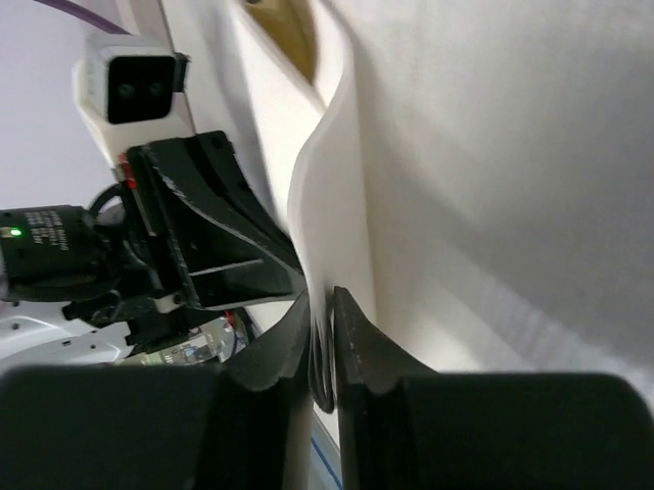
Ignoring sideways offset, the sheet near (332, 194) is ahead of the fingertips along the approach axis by 0.026 m.
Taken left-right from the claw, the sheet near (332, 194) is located 0.003 m to the right.
